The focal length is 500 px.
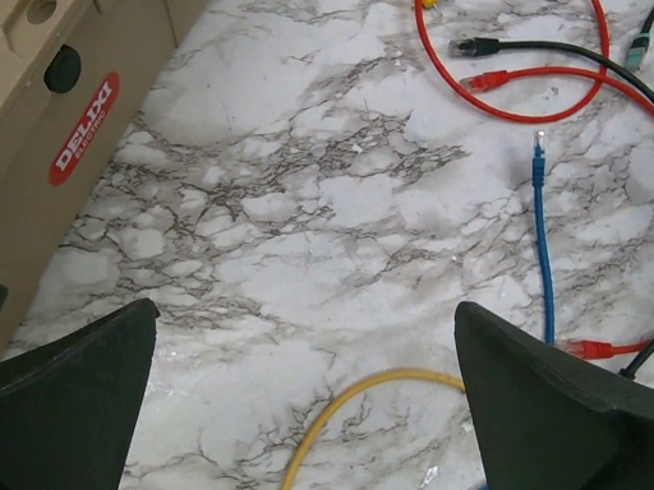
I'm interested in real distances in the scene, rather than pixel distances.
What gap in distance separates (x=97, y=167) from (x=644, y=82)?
0.463 metres

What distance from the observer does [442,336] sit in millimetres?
369

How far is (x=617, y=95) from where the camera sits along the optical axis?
17.25 inches

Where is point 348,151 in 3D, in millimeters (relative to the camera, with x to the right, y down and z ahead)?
(16, -73, 393)

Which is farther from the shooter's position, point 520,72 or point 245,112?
point 520,72

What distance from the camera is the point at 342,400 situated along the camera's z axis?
0.345m

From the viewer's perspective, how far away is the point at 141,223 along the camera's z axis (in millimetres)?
360

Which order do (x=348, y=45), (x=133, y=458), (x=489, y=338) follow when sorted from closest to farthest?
(x=489, y=338), (x=133, y=458), (x=348, y=45)

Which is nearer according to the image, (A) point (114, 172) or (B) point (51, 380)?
(B) point (51, 380)

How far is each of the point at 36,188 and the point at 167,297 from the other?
0.372ft

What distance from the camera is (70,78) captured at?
0.811 ft

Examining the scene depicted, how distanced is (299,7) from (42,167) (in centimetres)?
25.2

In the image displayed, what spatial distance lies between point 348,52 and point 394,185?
4.71 inches

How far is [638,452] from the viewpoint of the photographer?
0.204 feet

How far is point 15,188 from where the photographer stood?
0.252m

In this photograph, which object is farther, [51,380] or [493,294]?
[493,294]

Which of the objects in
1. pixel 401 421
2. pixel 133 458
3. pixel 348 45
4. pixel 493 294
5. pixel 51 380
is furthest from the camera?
pixel 348 45

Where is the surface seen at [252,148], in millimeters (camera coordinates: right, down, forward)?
(-57, -74, 384)

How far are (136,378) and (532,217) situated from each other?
34.8cm

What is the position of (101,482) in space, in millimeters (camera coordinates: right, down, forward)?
(-52, 54, 113)

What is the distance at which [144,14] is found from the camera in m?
0.307

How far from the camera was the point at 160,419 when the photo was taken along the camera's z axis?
33.2 centimetres

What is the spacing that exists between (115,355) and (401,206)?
295mm
